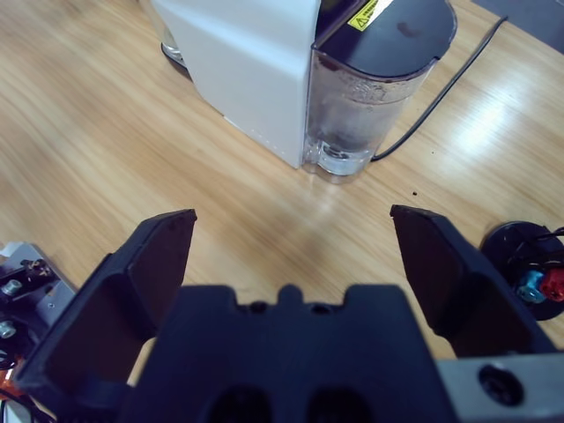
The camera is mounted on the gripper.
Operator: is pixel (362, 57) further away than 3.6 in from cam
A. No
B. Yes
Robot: B
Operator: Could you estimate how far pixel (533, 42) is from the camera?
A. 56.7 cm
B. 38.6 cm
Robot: B
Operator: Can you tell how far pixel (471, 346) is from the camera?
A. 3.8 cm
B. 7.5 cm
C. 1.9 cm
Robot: B
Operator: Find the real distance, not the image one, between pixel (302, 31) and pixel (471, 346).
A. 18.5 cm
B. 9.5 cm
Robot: A
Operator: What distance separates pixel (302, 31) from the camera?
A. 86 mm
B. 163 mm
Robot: B
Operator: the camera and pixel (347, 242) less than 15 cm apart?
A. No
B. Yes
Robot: A
